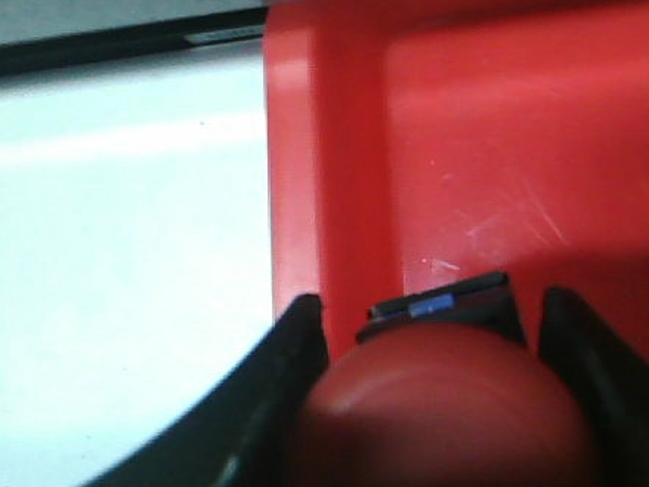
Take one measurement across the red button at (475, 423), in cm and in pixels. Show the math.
Actual size ≈ 3.2 cm
Opposite edges: (299, 423), (584, 423)
Size in pixels = 584 - 299 = 285 px
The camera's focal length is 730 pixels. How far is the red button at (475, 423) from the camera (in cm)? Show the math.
Depth = focal length · actual size / size in pixels = 730 · 3.2 / 285 = 8.2 cm
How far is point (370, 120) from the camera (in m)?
0.195
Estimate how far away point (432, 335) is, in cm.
8.7
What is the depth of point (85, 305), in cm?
21.1
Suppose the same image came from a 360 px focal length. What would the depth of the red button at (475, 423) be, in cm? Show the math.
Depth = focal length · actual size / size in pixels = 360 · 3.2 / 285 = 4.0 cm
